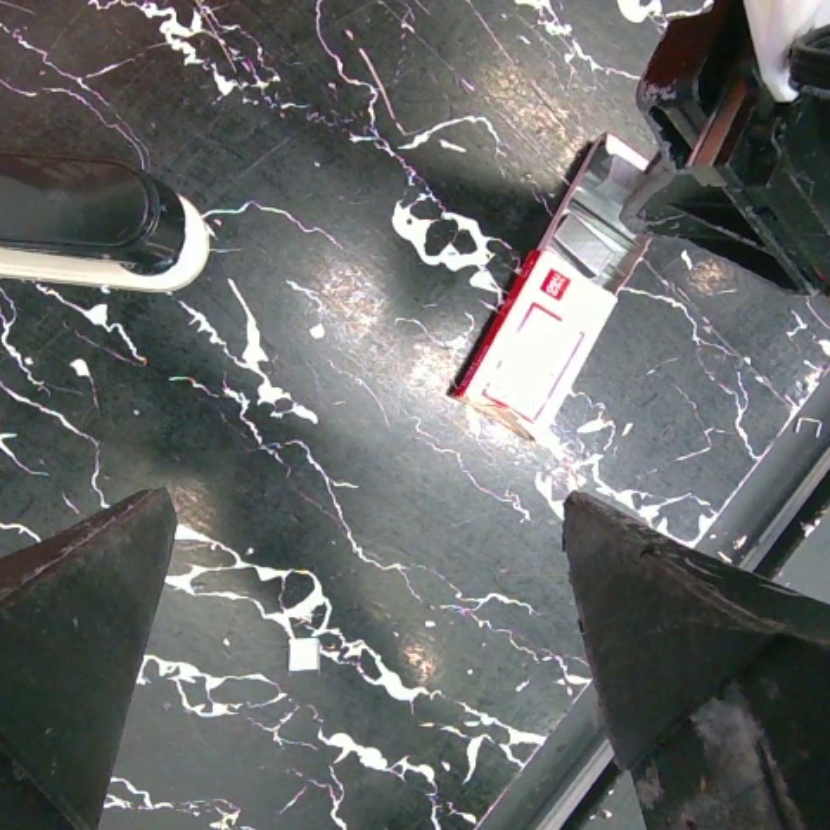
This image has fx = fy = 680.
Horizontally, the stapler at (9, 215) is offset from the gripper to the left.
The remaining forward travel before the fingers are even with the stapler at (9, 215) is 0.087 m.
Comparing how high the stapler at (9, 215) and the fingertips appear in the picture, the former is higher.
